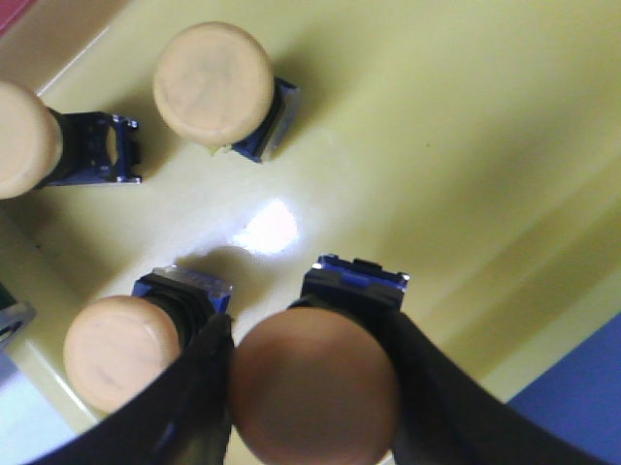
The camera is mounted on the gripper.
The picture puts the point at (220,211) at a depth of 231 mm.
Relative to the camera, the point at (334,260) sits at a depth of 136 mm.
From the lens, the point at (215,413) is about 90 mm away.
